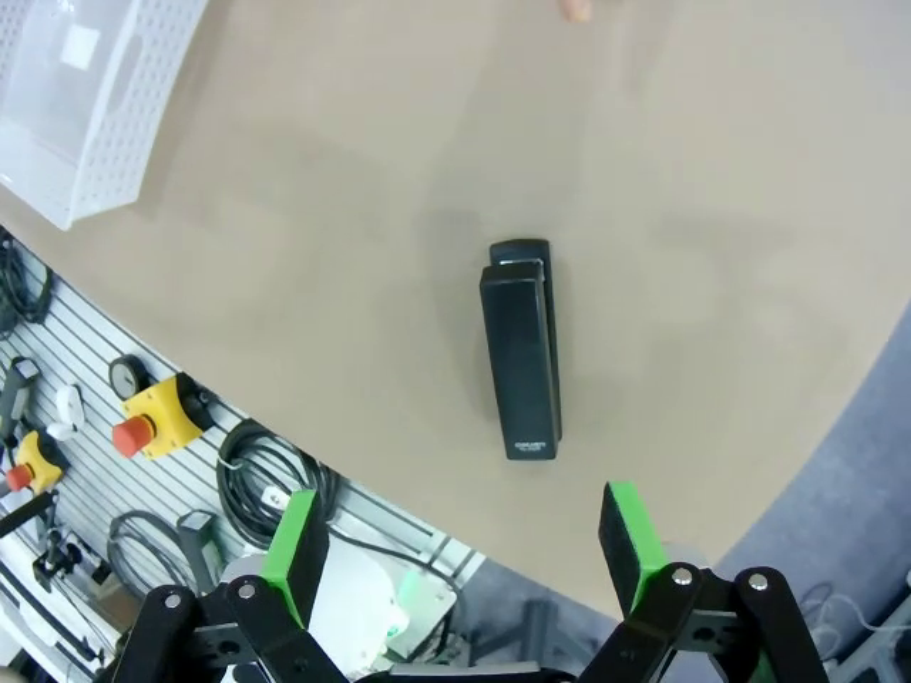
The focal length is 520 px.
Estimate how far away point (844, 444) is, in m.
1.16
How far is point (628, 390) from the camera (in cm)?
29.2
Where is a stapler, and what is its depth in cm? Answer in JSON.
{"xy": [523, 349], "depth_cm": 25.1}
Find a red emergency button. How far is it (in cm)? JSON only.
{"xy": [154, 413], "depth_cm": 48.6}
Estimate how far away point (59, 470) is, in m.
0.62
